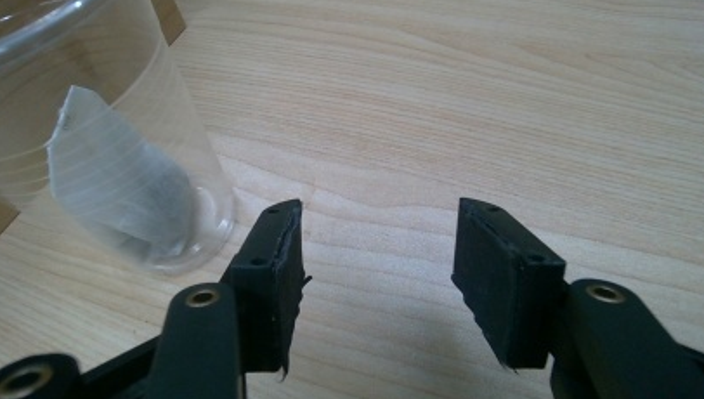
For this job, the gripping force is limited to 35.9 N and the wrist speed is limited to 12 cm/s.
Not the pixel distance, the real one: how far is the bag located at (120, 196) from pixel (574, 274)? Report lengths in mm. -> Roughly 146 millimeters.
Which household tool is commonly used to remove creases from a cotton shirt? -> A clothes iron.
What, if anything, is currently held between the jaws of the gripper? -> The gripper is holding nothing, as the space between its jaws is empty.
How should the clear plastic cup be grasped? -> It should be gripped gently and kept upright, since its thin plastic wall could deform under excessive pressure.
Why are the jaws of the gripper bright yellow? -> The jaws of the gripper are not bright yellow; they are black.
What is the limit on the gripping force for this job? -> 35.9 N
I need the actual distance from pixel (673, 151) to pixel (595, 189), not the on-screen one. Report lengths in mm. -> Roughly 39 millimeters.
